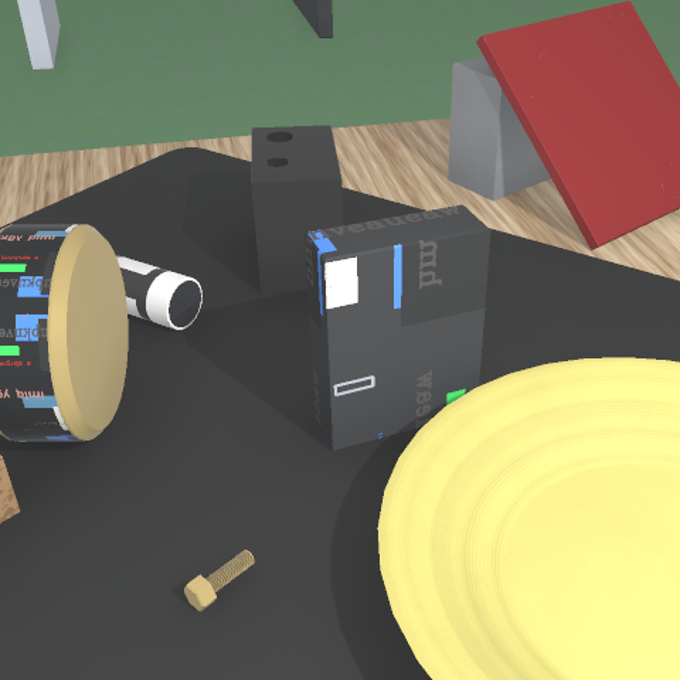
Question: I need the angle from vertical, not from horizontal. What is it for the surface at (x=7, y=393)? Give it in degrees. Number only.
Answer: 4

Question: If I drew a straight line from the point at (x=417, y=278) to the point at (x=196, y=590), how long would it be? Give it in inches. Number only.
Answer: 5.2

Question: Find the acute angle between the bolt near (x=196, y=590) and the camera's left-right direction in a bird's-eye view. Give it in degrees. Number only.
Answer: 45

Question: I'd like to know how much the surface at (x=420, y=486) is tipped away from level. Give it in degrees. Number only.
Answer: 31

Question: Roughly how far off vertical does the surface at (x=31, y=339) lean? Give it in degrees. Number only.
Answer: 30

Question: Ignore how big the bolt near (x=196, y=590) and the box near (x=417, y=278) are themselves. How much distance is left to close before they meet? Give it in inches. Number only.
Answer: 2.5

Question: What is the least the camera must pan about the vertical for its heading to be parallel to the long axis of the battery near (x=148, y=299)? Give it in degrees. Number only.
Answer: 58

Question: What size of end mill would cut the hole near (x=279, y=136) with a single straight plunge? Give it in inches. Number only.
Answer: 0.6

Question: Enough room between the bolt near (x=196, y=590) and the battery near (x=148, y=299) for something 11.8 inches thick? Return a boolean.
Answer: False

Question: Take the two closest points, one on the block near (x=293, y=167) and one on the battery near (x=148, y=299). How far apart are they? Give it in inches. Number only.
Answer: 1.3

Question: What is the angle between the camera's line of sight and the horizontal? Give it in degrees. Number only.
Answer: 34

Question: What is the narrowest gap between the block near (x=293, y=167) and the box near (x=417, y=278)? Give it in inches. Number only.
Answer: 3.8

